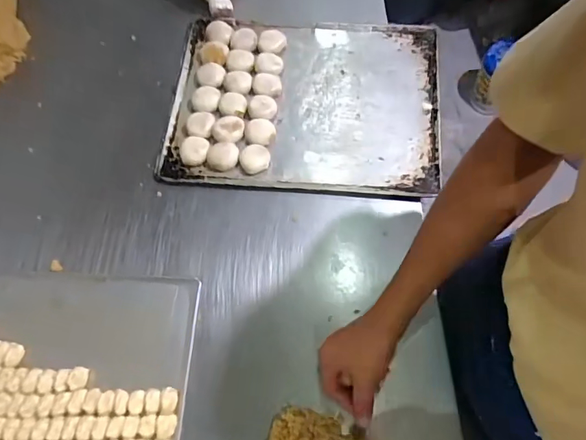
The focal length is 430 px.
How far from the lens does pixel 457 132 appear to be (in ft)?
5.68

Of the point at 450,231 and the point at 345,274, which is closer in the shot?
the point at 450,231

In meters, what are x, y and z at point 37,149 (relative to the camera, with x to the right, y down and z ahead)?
(-0.465, -0.131, 0.810)

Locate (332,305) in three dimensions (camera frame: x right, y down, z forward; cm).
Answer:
(6.2, 12.8, 65.5)

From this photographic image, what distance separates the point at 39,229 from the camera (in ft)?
2.74

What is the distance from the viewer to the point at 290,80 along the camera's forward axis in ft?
2.53

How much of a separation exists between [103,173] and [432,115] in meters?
0.62

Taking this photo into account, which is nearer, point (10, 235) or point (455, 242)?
point (455, 242)

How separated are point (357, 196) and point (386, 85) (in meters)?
0.23

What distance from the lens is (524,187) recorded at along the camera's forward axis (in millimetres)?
434

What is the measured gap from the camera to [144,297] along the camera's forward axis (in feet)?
2.20

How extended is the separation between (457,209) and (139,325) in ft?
1.60

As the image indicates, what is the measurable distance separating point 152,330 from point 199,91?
0.41 meters

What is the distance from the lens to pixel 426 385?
23.68 inches

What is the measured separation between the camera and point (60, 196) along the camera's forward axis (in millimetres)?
832

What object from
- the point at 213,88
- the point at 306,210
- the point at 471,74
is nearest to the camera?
the point at 306,210

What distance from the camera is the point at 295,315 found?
659 mm

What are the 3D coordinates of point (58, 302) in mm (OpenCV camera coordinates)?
(-355, 123, 681)

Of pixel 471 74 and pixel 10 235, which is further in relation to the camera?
pixel 471 74

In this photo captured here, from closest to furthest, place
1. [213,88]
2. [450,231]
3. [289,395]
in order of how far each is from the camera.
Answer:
[450,231]
[289,395]
[213,88]

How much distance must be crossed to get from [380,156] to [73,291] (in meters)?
0.53

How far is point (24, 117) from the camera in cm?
80.7

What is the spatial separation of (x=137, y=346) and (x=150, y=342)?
19 millimetres
